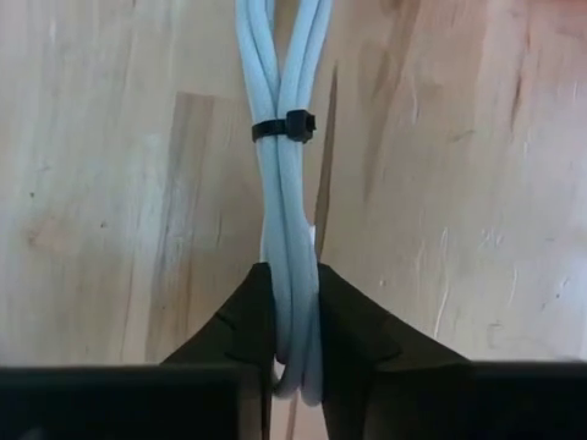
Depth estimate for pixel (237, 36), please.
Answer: Approx. 10.6 centimetres.
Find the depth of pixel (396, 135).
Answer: Approx. 11.8 centimetres.
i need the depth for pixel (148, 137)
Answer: Approx. 10.7 centimetres.
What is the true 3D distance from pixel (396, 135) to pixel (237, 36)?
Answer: Approx. 5.3 centimetres.
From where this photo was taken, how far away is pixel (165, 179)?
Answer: Approx. 10.8 centimetres.
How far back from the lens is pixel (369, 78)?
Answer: Approx. 11.6 centimetres.
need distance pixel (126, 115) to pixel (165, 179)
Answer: Approx. 2.1 centimetres.
